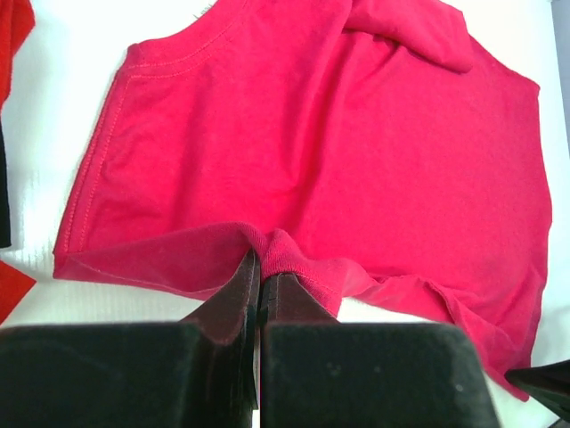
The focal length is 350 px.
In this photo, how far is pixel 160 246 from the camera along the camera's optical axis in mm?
208

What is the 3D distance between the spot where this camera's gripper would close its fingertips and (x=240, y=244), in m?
0.02

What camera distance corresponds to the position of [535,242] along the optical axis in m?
0.52

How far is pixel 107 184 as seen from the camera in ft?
0.73

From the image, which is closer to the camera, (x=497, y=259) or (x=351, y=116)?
(x=351, y=116)

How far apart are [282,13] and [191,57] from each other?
10.3 centimetres

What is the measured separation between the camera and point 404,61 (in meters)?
0.39

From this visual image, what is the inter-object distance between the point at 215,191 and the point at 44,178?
10.6 centimetres

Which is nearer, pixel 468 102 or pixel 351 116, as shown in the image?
pixel 351 116

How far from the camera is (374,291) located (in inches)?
12.92

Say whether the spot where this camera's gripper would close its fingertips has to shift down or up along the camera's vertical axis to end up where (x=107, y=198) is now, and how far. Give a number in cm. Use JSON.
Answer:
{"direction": "up", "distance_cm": 3.1}

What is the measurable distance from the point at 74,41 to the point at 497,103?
20.43 inches

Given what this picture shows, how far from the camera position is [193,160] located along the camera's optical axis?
0.25m

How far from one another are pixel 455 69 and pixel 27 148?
460mm

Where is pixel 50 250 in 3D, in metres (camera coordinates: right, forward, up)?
(-0.141, 0.205, -0.019)

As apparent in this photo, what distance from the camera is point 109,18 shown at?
0.23 meters

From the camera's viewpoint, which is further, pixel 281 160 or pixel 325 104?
pixel 325 104

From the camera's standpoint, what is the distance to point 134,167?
23.3 cm

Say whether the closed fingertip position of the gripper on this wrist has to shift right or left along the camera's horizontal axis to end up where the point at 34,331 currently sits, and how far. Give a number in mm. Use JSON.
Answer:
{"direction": "left", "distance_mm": 18}

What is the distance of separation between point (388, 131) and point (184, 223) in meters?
0.24

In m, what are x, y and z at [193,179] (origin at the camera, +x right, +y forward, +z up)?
(-0.068, 0.252, 0.028)

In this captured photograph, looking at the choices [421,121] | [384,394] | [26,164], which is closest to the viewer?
[384,394]

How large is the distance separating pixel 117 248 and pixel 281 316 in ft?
0.55

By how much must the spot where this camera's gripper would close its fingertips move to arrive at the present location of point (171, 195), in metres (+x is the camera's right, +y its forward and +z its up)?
(-0.075, 0.095, 0.034)

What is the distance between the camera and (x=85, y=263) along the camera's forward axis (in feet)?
0.68

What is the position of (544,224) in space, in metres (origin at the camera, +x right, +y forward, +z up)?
(0.404, 0.542, -0.009)

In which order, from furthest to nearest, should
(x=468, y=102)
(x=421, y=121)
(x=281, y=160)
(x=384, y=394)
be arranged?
(x=468, y=102) → (x=421, y=121) → (x=281, y=160) → (x=384, y=394)
